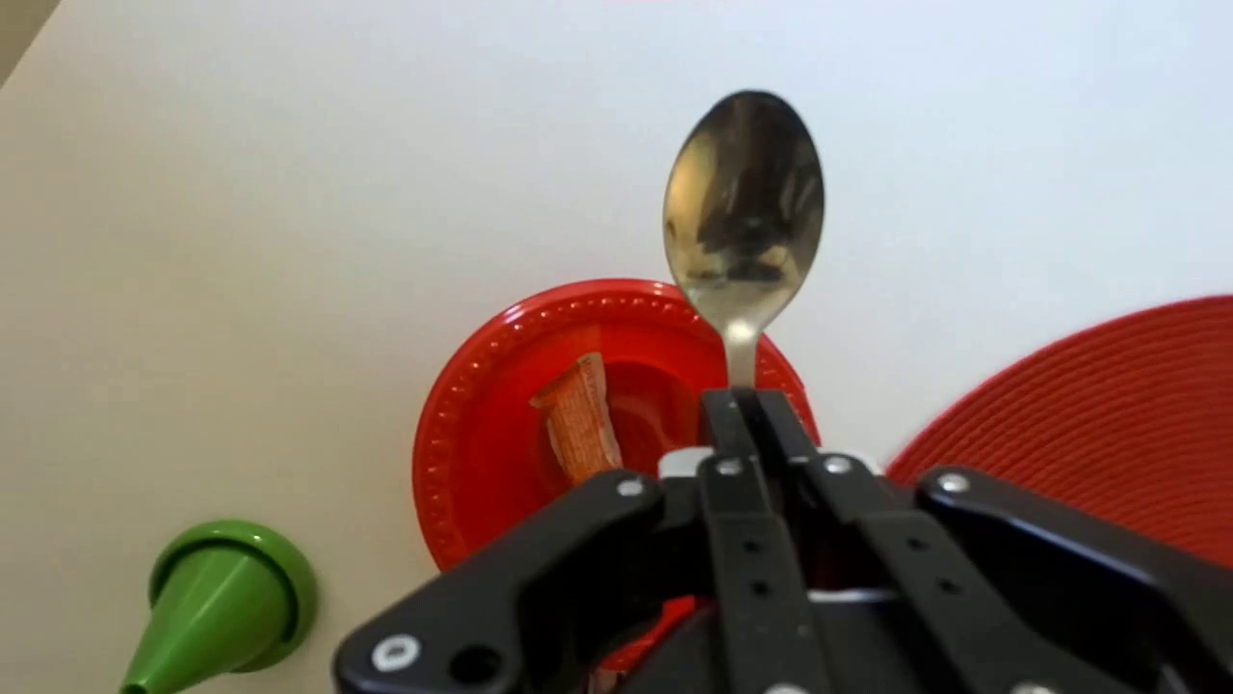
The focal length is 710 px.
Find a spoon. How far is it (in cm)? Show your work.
Location: (744, 218)
Edges: (698, 314), (791, 106)
Span in the image = sqrt((791 - 698)**2 + (314 - 106)**2) = 228 px
Real span ~ 5.2 cm
Distance = focal length * real span / span in the image = 710 * 5.2 / 228 = 16.2 cm
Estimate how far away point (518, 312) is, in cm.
24.2
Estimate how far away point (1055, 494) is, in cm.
29.5
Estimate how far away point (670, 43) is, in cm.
26.5
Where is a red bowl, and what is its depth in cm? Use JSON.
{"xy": [491, 452], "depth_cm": 27.0}
